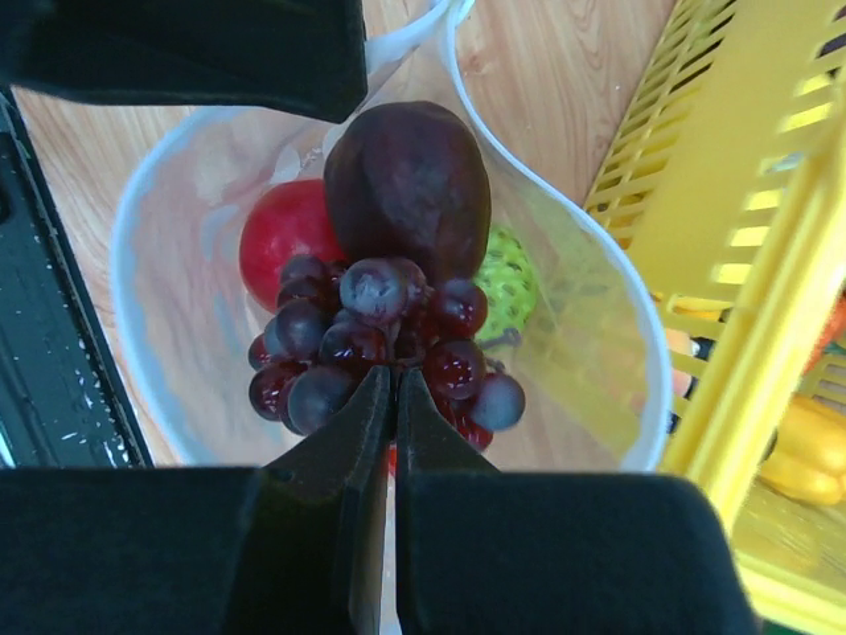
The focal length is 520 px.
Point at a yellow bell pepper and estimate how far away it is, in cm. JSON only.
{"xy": [807, 463], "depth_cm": 35.7}
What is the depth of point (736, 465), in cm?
14.7
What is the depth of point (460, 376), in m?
0.153
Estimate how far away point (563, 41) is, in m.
0.374
